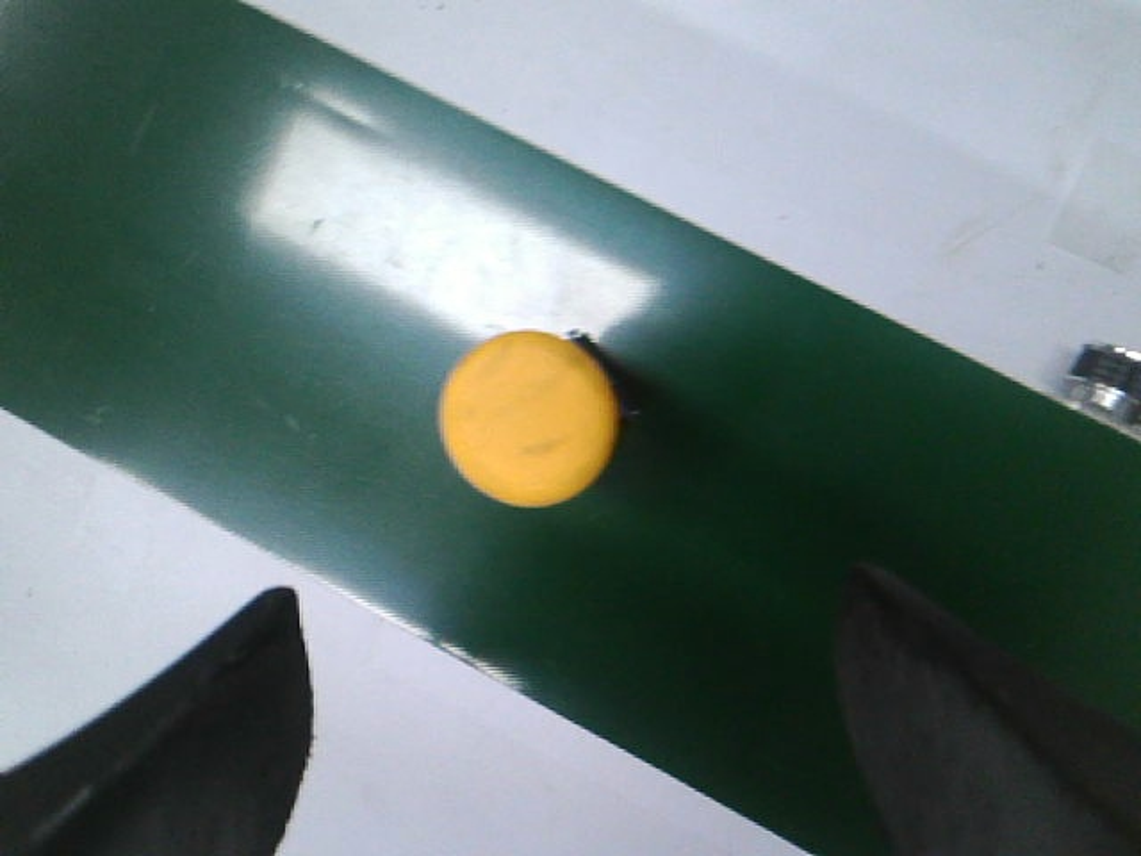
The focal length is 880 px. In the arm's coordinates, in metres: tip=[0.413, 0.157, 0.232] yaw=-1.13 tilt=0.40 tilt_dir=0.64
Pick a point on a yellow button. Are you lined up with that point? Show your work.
Yellow button: pixel (528, 405)
Going straight down, the gripper lands at: (624, 532)
Offset right in the image ≈ -0.011 m
Offset up in the image ≈ 0.033 m
Image right, in the arm's axes = (cos(yaw), sin(yaw)) = (cos(-1.13), sin(-1.13)) = (0.427, -0.904)
Image up, in the arm's axes = (-sin(yaw), cos(yaw)) = (0.904, 0.427)
Move = offset right · image right + offset up · image up = -0.011 · (0.427, -0.904) + 0.033 · (0.904, 0.427) = (0.025, 0.024) m
Goal = tip + move = (0.413, 0.157) + (0.025, 0.024) = (0.438, 0.181) m
Length of the move = √(0.025² + 0.024²) = 0.035 m
Lined up (within 0.02 m)? 0.035 ≥ 0.02, so no
